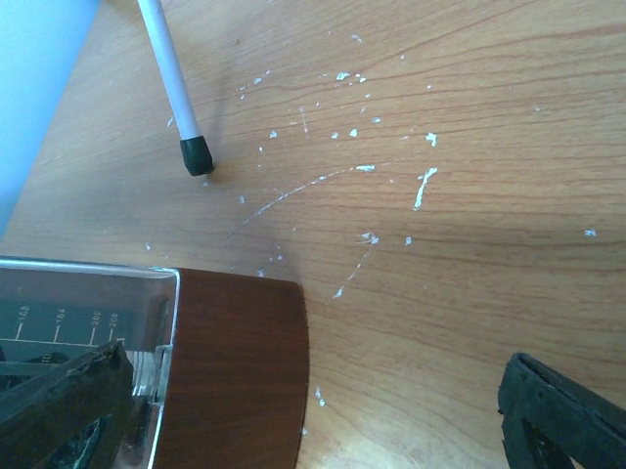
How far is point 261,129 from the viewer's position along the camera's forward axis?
25.7 cm

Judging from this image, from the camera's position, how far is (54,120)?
2.051 feet

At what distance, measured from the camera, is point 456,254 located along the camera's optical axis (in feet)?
0.49

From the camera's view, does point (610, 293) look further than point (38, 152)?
No

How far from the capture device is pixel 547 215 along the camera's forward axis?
0.13 metres

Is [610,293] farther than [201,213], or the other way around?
[201,213]

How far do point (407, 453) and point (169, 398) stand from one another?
0.284ft

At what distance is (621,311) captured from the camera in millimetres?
114

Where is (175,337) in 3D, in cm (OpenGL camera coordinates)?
(-4.7, -3.6, -13.1)

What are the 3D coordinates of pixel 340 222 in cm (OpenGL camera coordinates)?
(1.4, 0.5, -19.0)

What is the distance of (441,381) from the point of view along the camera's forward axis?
0.14 m

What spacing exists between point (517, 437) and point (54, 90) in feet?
2.83

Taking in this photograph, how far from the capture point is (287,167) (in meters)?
0.23

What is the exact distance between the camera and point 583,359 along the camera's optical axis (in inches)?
4.55

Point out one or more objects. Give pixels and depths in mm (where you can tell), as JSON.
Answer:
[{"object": "tempo scale", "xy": [59, 322]}, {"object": "metronome", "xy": [235, 371], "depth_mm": 146}]

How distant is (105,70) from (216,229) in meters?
0.42

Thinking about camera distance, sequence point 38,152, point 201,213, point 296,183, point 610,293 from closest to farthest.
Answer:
point 610,293 < point 296,183 < point 201,213 < point 38,152

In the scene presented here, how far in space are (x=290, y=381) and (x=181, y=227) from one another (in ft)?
0.52
